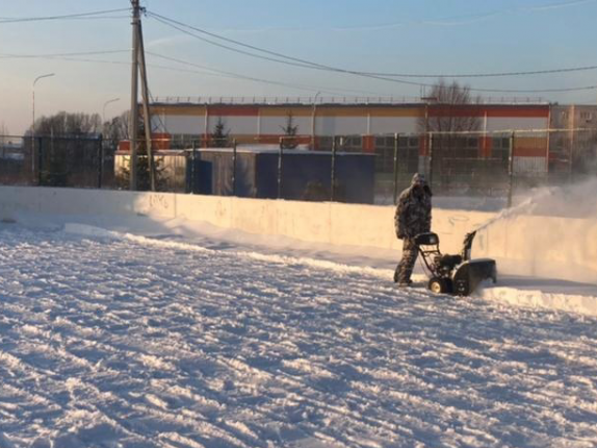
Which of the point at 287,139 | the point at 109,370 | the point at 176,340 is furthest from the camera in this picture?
the point at 287,139

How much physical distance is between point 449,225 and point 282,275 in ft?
12.7

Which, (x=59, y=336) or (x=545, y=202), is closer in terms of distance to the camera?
(x=59, y=336)

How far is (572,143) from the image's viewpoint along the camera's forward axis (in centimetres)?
2060

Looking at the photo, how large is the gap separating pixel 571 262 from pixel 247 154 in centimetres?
2198

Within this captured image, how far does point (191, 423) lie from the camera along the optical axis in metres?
7.61

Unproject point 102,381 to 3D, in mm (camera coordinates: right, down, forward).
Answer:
(-1804, 1450, 8925)

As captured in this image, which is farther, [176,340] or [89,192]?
[89,192]

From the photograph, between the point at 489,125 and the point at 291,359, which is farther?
the point at 489,125

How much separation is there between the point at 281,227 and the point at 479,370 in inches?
604

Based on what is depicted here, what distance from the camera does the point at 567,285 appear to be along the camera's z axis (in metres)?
16.0

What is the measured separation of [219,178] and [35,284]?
23156 millimetres

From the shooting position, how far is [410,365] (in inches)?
399

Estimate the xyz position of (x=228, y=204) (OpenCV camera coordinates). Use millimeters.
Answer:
(-1934, -524, 26938)

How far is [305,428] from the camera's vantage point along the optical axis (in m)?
7.58

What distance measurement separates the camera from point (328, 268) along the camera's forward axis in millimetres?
19512

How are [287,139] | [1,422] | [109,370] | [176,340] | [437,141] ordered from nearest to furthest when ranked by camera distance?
[1,422], [109,370], [176,340], [437,141], [287,139]

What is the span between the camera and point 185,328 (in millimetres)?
11932

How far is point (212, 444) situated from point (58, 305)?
23.1 feet

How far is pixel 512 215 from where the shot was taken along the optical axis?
18.9 meters

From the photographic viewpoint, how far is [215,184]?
38953 millimetres

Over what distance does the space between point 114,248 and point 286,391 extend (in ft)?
48.1

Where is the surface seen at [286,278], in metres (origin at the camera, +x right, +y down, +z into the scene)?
(-0.22, 0.99, 17.74)
